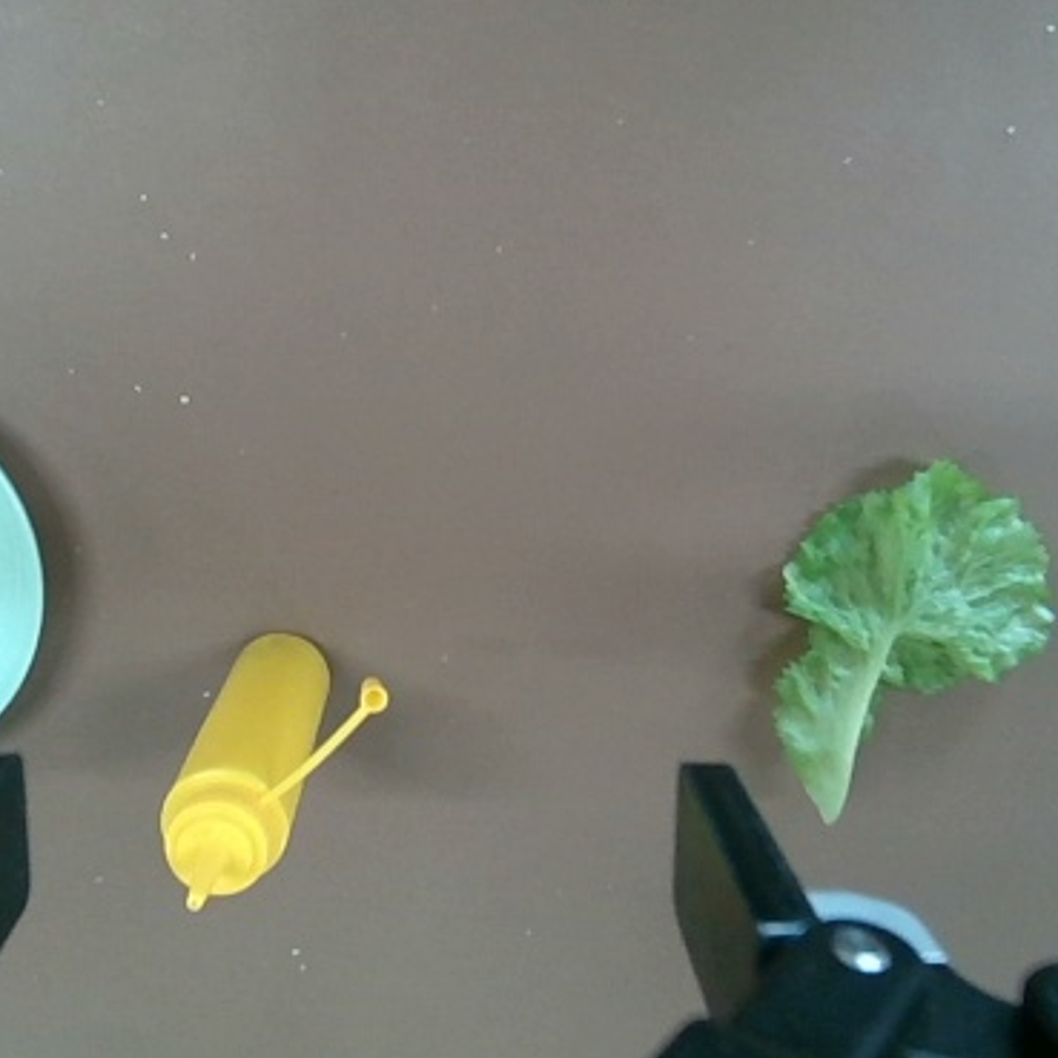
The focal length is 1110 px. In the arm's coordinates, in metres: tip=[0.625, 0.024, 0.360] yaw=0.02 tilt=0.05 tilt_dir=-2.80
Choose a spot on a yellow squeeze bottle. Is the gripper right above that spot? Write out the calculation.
Yellow squeeze bottle: at (227, 821)
Where the gripper would land: (443, 408)
Gap right in the image: about -0.075 m
Gap up in the image: about -0.128 m
Image right, in the arm's axes = (cos(yaw), sin(yaw)) = (cos(0.02), sin(0.02)) = (1.000, 0.020)
Image up, in the arm's axes = (-sin(yaw), cos(yaw)) = (-0.020, 1.000)
Move = gap right * image right + gap up * image up = -0.075 * (1.000, 0.020) + (-0.128) * (-0.020, 1.000) = (-0.072, -0.130) m
New position = tip + move = (0.625, 0.024) + (-0.072, -0.130) = (0.553, -0.106) m
Distance to move = sqrt((-0.072)^2 + (-0.130)^2) = 0.149 m
Lined up (within 0.02 m)? 0.149 >= 0.02, so no
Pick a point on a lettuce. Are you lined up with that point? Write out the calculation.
Lettuce: at (916, 580)
Where the gripper would land: (443, 408)
Gap right in the image: about 0.217 m
Gap up in the image: about -0.080 m
Image right, in the arm's axes = (cos(yaw), sin(yaw)) = (cos(0.02), sin(0.02)) = (1.000, 0.020)
Image up, in the arm's axes = (-sin(yaw), cos(yaw)) = (-0.020, 1.000)
Move = gap right * image right + gap up * image up = 0.217 * (1.000, 0.020) + (-0.080) * (-0.020, 1.000) = (0.219, -0.076) m
New position = tip + move = (0.625, 0.024) + (0.219, -0.076) = (0.844, -0.052) m
Distance to move = sqrt(0.219^2 + (-0.076)^2) = 0.232 m
Lined up (within 0.02 m)? 0.232 >= 0.02, so no
